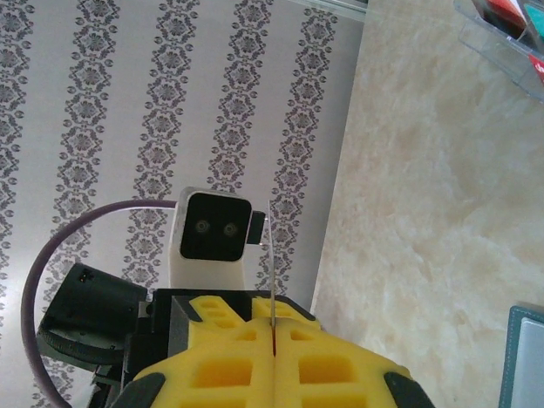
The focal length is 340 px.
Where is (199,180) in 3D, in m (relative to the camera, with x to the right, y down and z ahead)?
(-0.143, -0.045, 0.673)

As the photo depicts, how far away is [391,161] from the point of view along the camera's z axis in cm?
46.5

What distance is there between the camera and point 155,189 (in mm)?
659

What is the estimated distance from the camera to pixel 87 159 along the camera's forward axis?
2.062 ft

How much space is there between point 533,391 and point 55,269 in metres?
0.711

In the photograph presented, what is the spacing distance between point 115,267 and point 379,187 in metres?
0.507

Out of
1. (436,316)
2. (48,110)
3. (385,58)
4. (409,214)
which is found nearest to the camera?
(436,316)

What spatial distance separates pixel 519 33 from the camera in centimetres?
23.3

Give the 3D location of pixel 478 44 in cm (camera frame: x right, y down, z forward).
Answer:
(20.3, -15.7, 33.5)

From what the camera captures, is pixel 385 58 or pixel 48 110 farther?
pixel 48 110

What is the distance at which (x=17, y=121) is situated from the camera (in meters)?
0.598

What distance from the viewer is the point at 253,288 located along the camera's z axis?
0.716 meters

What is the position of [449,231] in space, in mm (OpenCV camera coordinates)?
(174, 27, 335)

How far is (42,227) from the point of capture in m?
0.626

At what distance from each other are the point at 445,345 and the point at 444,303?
0.124 ft

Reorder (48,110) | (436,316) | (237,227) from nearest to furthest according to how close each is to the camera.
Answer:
(237,227)
(436,316)
(48,110)

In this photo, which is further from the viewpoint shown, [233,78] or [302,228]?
[302,228]

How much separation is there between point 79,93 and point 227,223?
55.2 centimetres

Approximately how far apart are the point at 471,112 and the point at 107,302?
14.19 inches

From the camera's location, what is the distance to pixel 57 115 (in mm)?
610

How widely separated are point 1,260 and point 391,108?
71.9 cm

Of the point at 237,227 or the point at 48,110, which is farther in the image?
the point at 48,110

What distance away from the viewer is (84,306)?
0.236 metres
